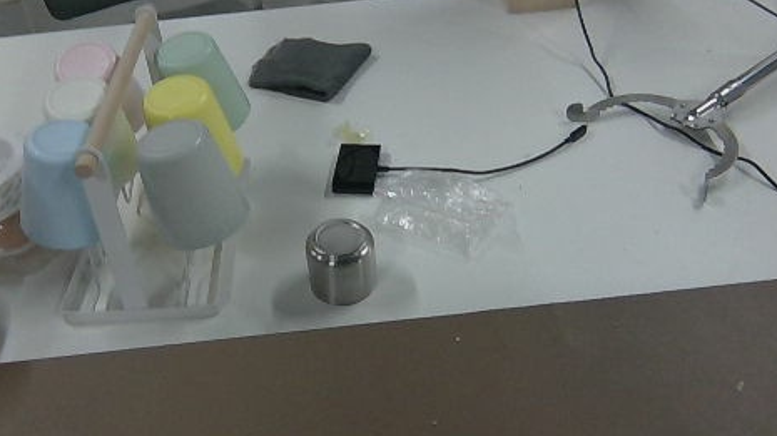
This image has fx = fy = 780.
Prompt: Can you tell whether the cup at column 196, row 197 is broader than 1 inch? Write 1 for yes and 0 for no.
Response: 1

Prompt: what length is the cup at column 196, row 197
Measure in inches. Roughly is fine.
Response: 4 inches

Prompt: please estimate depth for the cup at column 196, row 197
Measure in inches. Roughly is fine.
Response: 23 inches

